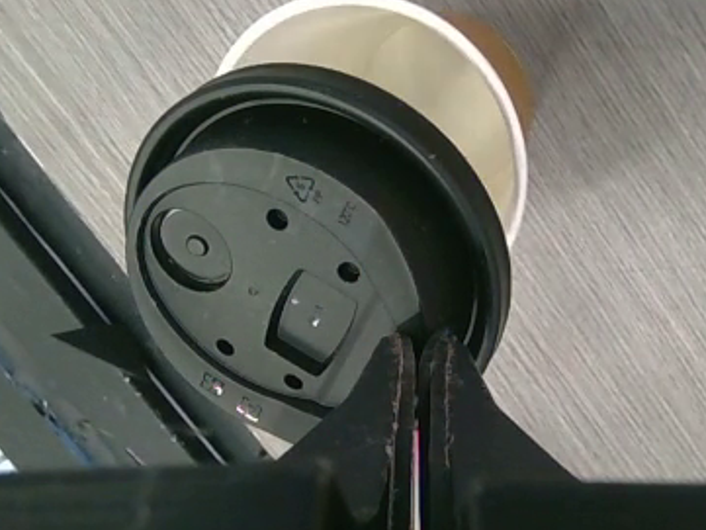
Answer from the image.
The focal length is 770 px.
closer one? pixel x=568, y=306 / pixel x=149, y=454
pixel x=568, y=306

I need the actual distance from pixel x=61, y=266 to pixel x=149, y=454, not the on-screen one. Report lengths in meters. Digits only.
0.104

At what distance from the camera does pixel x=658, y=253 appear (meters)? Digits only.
0.269

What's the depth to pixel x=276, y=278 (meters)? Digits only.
0.157

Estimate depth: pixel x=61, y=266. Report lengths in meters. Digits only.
0.389

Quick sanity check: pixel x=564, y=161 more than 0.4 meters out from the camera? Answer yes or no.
No

